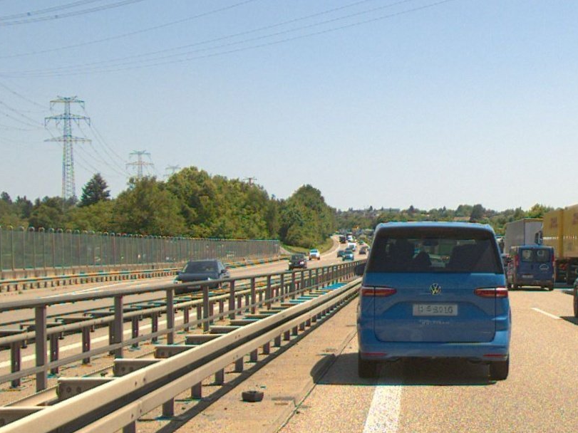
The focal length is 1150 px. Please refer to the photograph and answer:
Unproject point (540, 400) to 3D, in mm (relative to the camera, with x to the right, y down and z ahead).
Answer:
(2640, 1849, 11877)

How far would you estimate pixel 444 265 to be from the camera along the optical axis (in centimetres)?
1337

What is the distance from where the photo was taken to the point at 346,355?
17.5 metres

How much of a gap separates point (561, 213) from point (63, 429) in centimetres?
6003

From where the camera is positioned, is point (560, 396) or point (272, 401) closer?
point (272, 401)

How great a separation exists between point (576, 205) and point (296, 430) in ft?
163

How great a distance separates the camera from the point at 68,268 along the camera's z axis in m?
81.7

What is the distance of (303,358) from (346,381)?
2.20 metres

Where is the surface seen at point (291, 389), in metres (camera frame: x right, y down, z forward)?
(0.03, 1.75, 12.28)

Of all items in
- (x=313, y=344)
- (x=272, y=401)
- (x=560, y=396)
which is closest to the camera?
(x=272, y=401)

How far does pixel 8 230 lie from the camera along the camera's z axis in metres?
71.0

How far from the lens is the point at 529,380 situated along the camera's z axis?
13763 mm

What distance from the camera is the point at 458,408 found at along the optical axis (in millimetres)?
11338

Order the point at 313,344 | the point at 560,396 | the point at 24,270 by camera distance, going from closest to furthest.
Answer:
the point at 560,396 < the point at 313,344 < the point at 24,270

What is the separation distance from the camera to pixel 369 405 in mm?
11521

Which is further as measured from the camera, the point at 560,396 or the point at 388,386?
the point at 388,386

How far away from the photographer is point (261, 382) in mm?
12912

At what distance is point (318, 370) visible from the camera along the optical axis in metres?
14.4

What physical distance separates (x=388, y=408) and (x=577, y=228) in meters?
47.5

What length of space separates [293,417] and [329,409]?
2.40ft

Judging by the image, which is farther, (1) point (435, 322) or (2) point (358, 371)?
(2) point (358, 371)

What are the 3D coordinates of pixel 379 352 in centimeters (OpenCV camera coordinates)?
(104, 150, 1326)

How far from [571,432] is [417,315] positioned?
3780 mm
